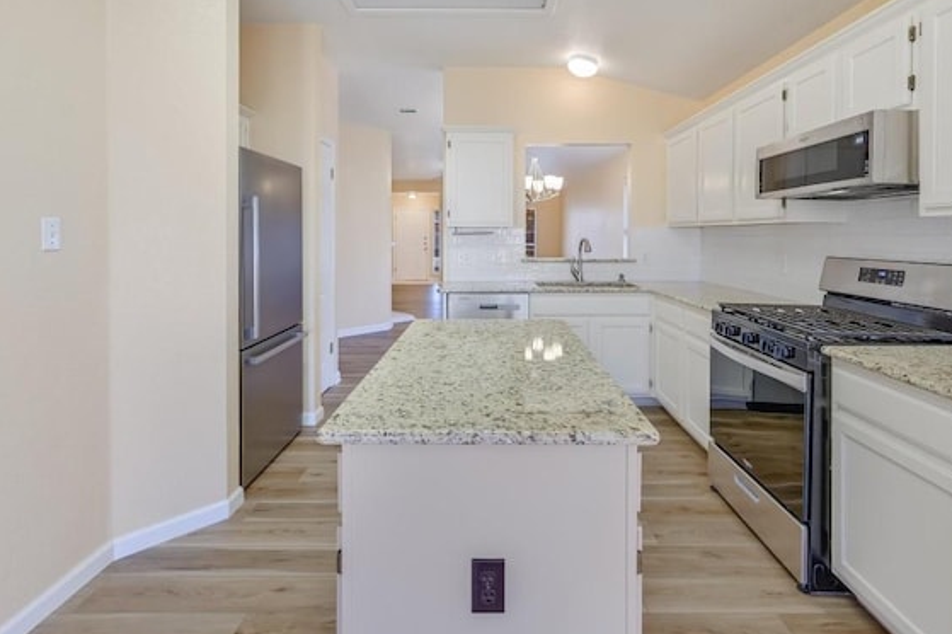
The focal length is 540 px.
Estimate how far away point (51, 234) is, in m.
1.85
